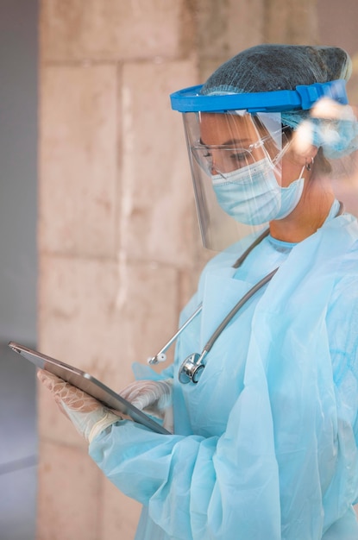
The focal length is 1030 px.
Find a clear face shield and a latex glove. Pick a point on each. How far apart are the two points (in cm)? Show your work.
Clear face shield: pixel (245, 156), depth ~ 139.7 cm
Latex glove: pixel (79, 406), depth ~ 143.5 cm
Offset across the image ~ 41.1 cm
Depth offset = 143.5 - 139.7 = 3.8 cm
Straight-line distance = sqrt(offset across the image**2 + depth offset**2) = sqrt(41.1**2 + 3.8**2) = 41.3 cm
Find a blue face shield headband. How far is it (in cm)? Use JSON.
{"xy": [260, 98], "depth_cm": 136.1}
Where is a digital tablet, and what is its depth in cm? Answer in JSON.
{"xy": [88, 385], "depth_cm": 135.8}
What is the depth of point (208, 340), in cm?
147.8
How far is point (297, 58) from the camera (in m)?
1.388
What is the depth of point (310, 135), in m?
1.390
